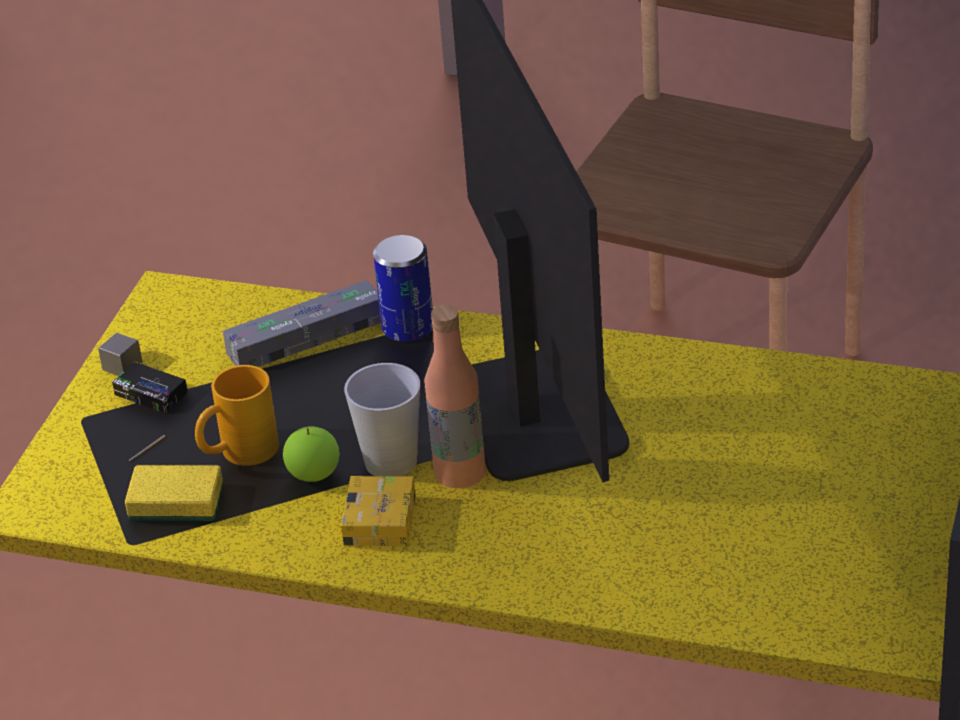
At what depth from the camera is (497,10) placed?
531.6cm

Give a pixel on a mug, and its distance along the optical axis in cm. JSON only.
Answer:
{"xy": [241, 416], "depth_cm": 289.5}

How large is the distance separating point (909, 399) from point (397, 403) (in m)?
0.61

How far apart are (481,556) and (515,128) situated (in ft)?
1.57

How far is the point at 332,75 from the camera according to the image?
538.4 cm

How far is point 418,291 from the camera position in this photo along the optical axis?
10.052 feet

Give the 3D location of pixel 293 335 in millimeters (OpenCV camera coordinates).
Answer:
(-231, -30, 3089)

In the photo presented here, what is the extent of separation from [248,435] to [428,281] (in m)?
0.32

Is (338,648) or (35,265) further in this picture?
(35,265)

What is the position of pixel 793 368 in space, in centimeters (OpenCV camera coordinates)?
(37.9, 1.0, 301.6)

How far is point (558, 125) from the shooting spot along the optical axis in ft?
16.95

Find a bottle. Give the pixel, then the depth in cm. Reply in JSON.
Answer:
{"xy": [453, 406], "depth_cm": 280.8}

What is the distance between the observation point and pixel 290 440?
2887 mm

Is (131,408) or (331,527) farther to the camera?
(131,408)

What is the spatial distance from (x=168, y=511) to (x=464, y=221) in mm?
2125

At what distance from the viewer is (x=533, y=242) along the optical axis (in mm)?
2770

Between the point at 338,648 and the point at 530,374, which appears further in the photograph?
the point at 338,648

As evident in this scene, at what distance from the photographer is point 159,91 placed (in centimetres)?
538.1

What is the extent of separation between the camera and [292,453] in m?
2.88
